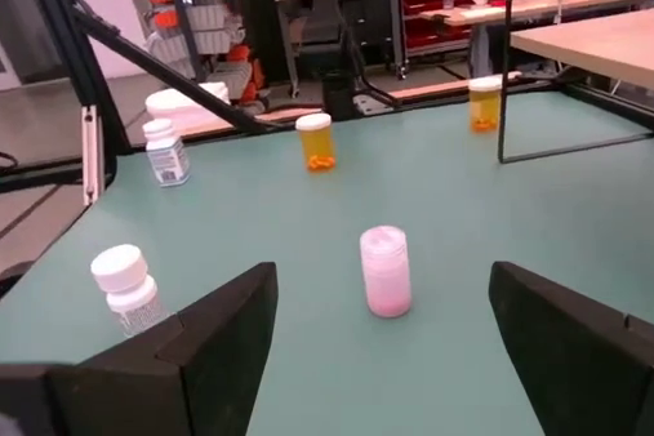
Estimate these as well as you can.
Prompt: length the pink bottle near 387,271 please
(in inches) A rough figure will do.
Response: Looks like 3 inches.

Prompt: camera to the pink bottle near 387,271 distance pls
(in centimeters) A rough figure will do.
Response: I'd estimate 28 centimeters.

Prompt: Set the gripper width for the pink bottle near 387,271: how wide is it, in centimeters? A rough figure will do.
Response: Looks like 3 centimeters.

